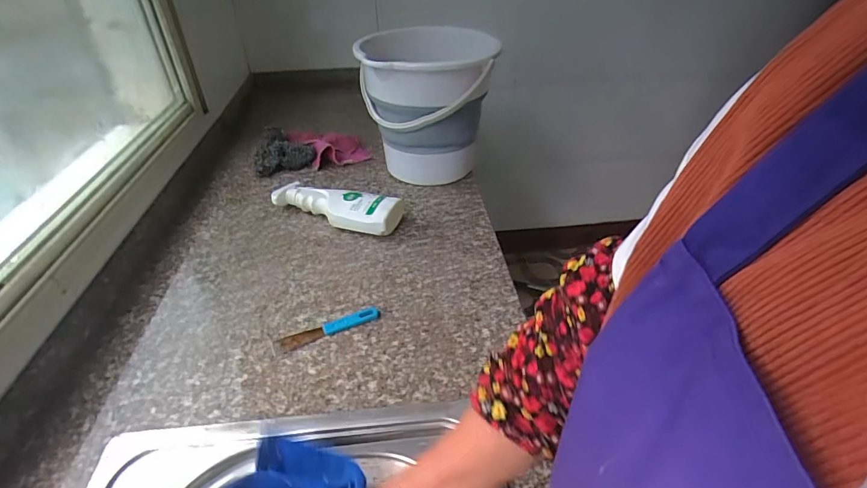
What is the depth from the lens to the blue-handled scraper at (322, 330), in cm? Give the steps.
Edges: (273, 349), (380, 311)
True span parallel to the image plane ~ 14.8 cm
Apparent span = sqrt((380 - 273)**2 + (349 - 311)**2) = 114 px
Focal length ~ 430 px
Depth = focal length * true span / apparent span = 430 * 14.8 / 114 = 55.8 cm
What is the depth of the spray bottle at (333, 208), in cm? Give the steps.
Edges: (270, 197), (402, 219)
True span parallel to the image plane ~ 23.4 cm
Apparent span = sqrt((402 - 270)**2 + (219 - 197)**2) = 134 px
Depth = focal length * true span / apparent span = 430 * 23.4 / 134 = 75.1 cm
